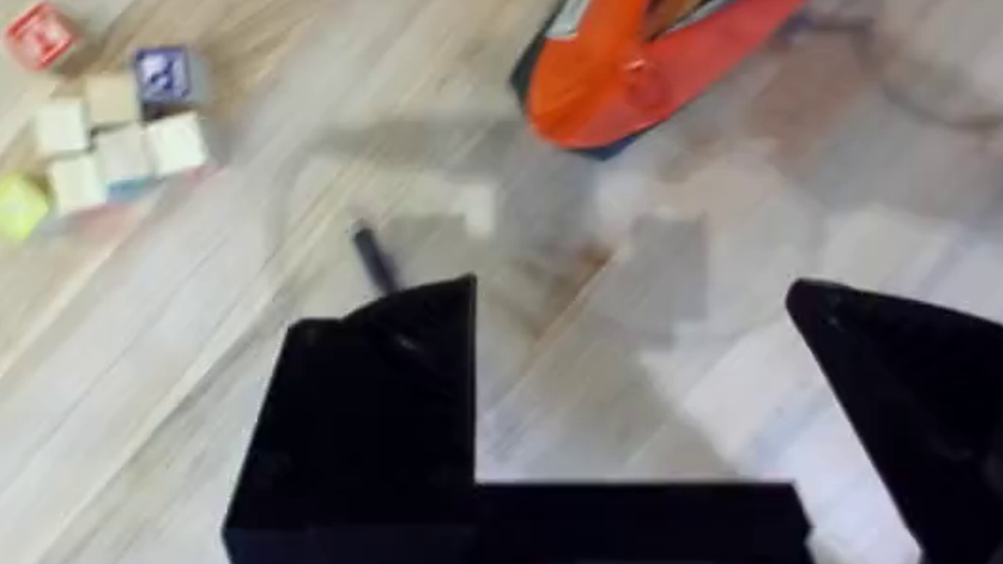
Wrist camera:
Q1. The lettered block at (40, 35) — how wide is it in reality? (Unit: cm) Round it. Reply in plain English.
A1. The lettered block at (40, 35): about 4 cm.

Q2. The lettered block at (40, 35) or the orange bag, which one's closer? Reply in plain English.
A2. The nearer one is the orange bag.

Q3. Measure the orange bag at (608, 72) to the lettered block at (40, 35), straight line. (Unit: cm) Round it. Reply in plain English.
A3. About 31 cm, straight-line.

